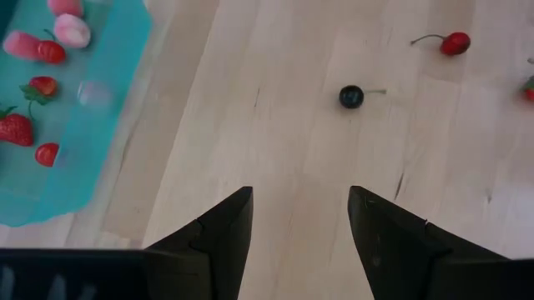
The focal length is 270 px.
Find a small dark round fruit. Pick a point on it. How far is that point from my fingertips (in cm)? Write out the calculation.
Where the fingertips would meet: at (294, 200), depth ≈ 11.0 cm
Small dark round fruit: at (351, 94), depth ≈ 27.5 cm
Ahead = object depth - fingertip depth = 27.5 - 11.0 = 16.5 cm
Right of the fingertips ≈ 7.4 cm
Down from the fingertips ≈ -7.9 cm
Total distance = √(ahead² + right² + down²) = √(16.5² + 7.4² + (-7.9)²) = 19.7 cm
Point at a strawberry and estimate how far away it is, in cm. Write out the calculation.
Pixel: (47, 150)
Opposite edges: (42, 164), (49, 143)
Size in the image = √((49 - 42)² + (164 - 143)²) = 22 px
Physical size ≈ 2.2 cm
Depth = focal length × physical size / size in the image = 270 × 2.2 / 22 = 27.0 cm
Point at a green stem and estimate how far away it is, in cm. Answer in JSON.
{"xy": [429, 36], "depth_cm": 29.7}
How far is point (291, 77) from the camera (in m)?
0.30
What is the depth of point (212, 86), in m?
0.30
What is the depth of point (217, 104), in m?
0.29
